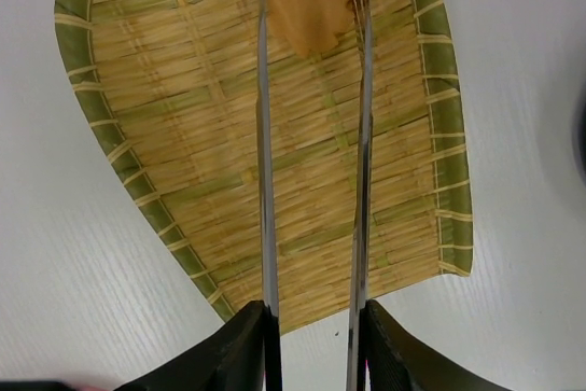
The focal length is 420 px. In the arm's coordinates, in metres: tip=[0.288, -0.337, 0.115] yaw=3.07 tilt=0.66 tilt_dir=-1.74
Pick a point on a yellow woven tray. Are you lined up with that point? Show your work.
Yellow woven tray: pixel (159, 68)
Going straight down, the gripper lands at: (303, 262)
Error right in the picture: about -0.068 m
Error up in the picture: about 0.098 m
Picture right, in the arm's axes = (cos(yaw), sin(yaw)) = (cos(3.07), sin(3.07)) = (-0.997, 0.072)
Picture up, in the arm's axes = (-sin(yaw), cos(yaw)) = (-0.072, -0.997)
Move = error right * picture right + error up * picture up = -0.068 * (-0.997, 0.072) + 0.098 * (-0.072, -0.997) = (0.061, -0.103) m
Goal = tip + move = (0.288, -0.337) + (0.061, -0.103) = (0.349, -0.440) m
Distance to move = sqrt(0.061^2 + (-0.103)^2) = 0.120 m
Lined up (within 0.02 m)? 0.120 >= 0.02, so no
